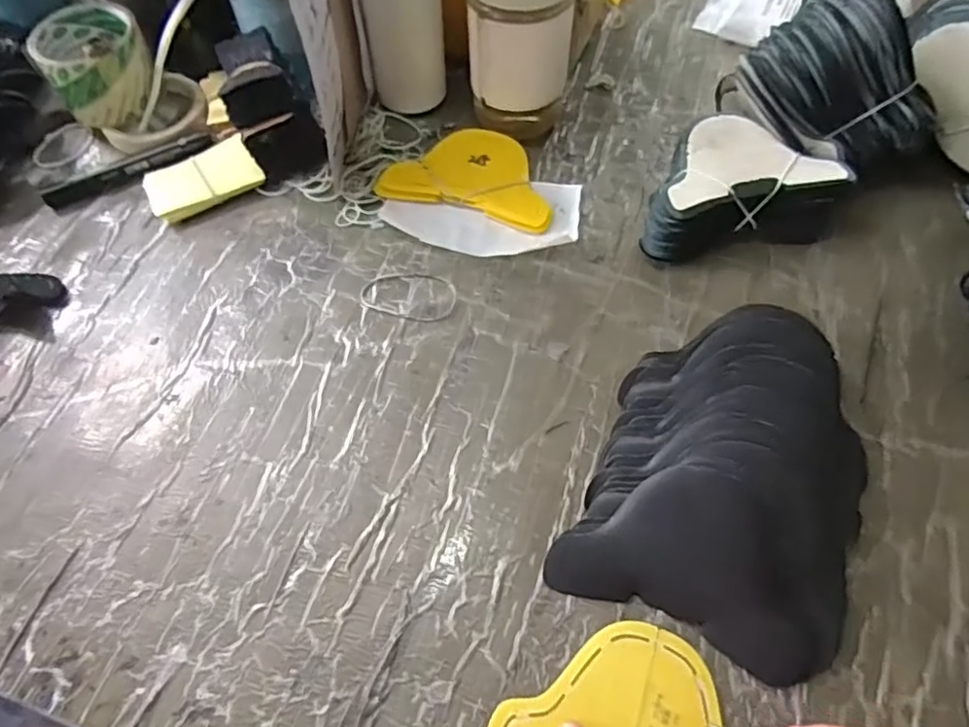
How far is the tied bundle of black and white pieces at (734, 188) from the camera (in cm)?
47.9
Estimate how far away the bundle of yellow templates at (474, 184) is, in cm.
52.0
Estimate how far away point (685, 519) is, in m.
0.334
